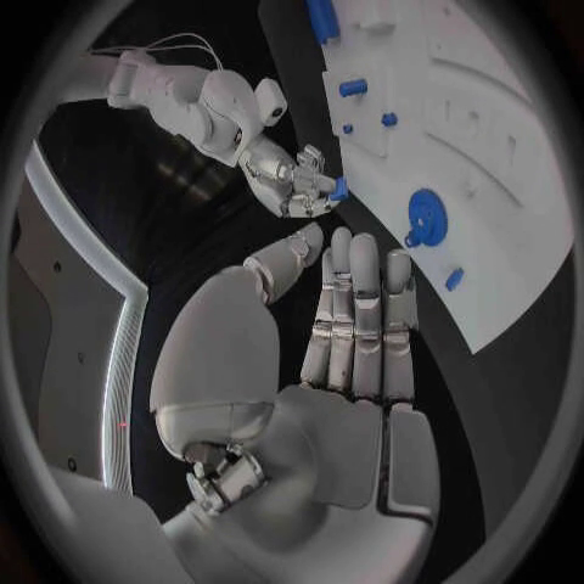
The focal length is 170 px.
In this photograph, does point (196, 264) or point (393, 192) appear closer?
point (393, 192)

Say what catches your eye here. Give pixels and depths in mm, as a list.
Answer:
- blue disc (427, 218): 156 mm

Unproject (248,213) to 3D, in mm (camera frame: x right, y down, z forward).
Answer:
(-339, -473, 1166)

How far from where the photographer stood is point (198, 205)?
1046 millimetres

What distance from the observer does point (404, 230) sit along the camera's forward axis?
0.239 metres

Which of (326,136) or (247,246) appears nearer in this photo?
(326,136)

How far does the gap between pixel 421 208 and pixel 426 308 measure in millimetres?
180

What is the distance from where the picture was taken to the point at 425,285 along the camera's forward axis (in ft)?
0.821

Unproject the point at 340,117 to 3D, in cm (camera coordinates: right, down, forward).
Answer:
(8.2, -25.4, 23.2)

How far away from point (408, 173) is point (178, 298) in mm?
1343

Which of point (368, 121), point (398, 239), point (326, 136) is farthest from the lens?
point (326, 136)

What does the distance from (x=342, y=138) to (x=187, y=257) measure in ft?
4.383

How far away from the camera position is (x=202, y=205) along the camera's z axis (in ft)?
3.474

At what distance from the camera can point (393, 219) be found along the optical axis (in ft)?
0.845

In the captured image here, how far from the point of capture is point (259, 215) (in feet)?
3.718

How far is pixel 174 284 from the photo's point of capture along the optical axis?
113.2 cm

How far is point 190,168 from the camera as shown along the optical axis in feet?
2.813

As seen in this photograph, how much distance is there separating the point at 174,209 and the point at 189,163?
0.304m
